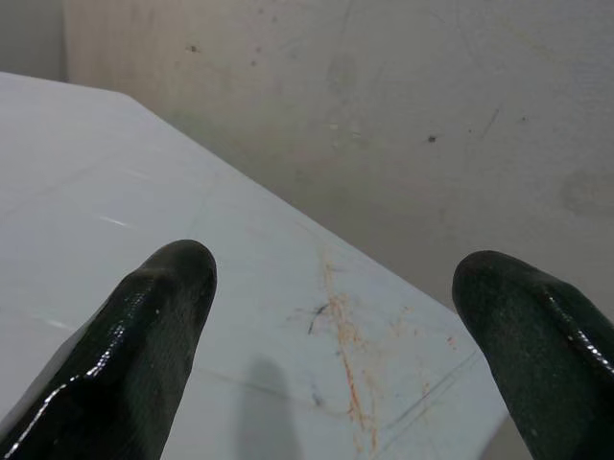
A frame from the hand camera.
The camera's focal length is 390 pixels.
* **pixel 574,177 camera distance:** 34 centimeters
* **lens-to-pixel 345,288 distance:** 28 centimeters
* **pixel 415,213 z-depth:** 45 centimeters
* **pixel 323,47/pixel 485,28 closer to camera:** pixel 485,28
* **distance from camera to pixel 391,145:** 47 centimeters
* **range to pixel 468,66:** 40 centimeters
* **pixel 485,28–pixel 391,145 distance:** 15 centimeters
